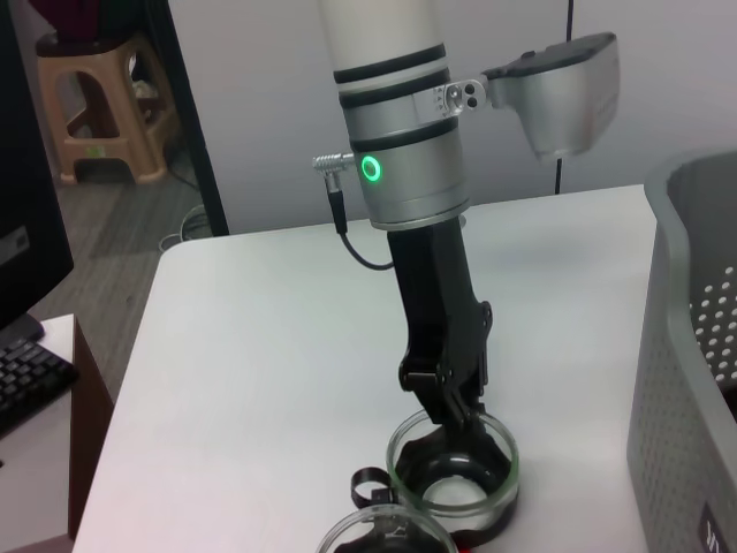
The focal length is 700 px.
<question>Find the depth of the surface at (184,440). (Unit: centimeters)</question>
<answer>About 48.9 cm.</answer>
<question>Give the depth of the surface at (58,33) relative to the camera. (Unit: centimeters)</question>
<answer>About 218.2 cm.</answer>
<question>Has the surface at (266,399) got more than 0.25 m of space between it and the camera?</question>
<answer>Yes.</answer>
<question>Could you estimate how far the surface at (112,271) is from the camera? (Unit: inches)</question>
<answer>About 77.5 in.</answer>
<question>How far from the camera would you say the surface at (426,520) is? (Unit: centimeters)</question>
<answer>About 38.4 cm.</answer>
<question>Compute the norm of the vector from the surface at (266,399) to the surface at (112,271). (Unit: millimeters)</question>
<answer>About 1601 mm.</answer>
